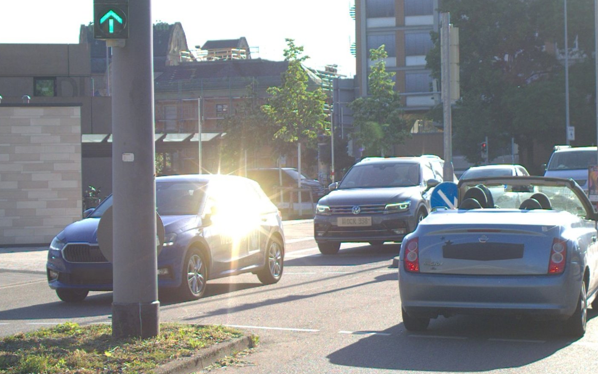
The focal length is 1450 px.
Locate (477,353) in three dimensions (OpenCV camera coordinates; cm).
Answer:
(147, 136, 1196)

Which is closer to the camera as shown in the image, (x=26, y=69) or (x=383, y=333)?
(x=383, y=333)

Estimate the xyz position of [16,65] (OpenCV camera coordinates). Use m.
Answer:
(-12.88, -5.52, 66.55)

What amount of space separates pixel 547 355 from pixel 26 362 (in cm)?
433

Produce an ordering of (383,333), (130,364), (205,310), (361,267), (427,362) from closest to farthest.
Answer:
(130,364) < (427,362) < (383,333) < (205,310) < (361,267)

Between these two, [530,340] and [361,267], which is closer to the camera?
[530,340]

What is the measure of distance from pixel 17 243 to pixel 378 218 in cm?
846

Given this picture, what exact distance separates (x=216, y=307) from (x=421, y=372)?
519cm

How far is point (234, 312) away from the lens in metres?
15.1

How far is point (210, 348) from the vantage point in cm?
1109

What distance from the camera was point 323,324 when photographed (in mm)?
13998

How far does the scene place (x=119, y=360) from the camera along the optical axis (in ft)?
33.8

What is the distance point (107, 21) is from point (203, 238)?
19.5ft

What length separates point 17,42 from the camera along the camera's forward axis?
66.5m

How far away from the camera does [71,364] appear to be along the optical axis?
9854 mm

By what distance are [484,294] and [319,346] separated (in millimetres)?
1464

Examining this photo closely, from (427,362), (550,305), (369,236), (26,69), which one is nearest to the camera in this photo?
(427,362)

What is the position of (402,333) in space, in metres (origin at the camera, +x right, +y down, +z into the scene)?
(0.94, 1.33, 13.23)

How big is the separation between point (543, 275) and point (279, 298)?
5154mm

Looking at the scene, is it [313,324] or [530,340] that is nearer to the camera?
[530,340]

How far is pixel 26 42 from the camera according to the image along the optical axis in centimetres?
6661

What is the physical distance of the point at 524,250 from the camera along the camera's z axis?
12.1m

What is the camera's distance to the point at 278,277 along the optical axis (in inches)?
777
